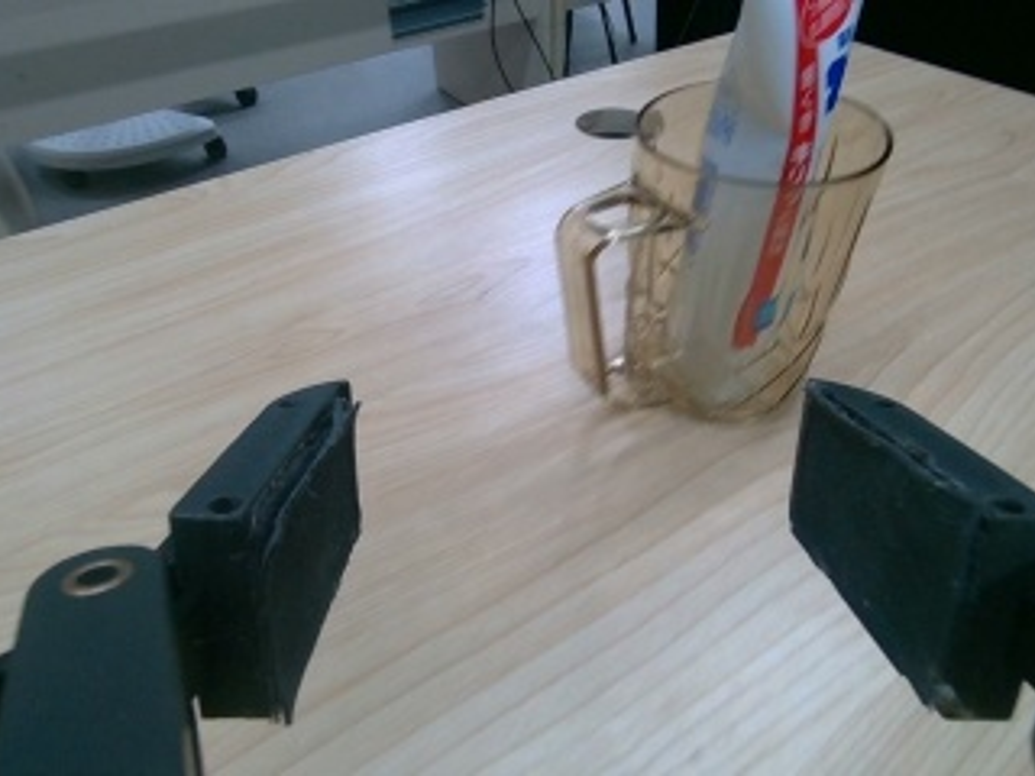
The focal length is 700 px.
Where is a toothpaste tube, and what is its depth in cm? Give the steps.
Location: (781, 85)
Edges: (703, 181), (800, 205)
Size in pixels = √((800 - 703)² + (205 - 181)²) = 100 px
Actual size ≈ 2.8 cm
Depth = focal length × actual size / size in pixels = 700 × 2.8 / 100 = 19.6 cm
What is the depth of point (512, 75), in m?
1.667
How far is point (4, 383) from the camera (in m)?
0.300
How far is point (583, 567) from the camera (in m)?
0.223
